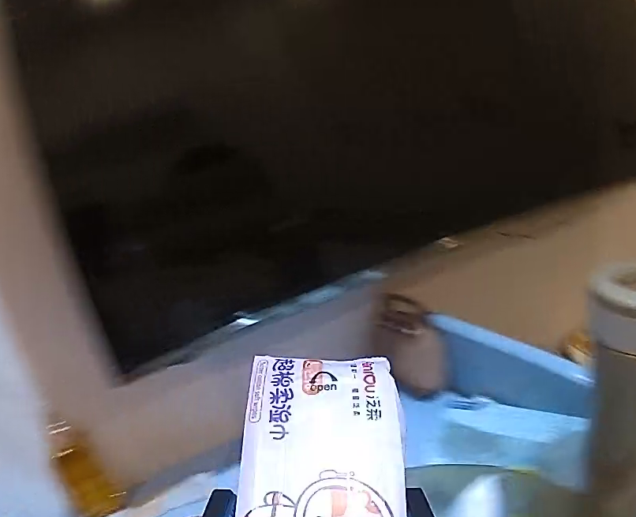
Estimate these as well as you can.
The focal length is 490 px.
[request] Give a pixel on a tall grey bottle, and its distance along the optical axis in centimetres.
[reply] (634, 403), 23 cm
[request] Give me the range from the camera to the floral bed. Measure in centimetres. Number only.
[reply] not in the image
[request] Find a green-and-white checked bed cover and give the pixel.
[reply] not visible
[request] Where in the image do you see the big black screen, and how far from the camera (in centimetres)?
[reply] (307, 88), 42 cm
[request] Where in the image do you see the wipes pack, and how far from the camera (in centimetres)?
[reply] (319, 514), 9 cm
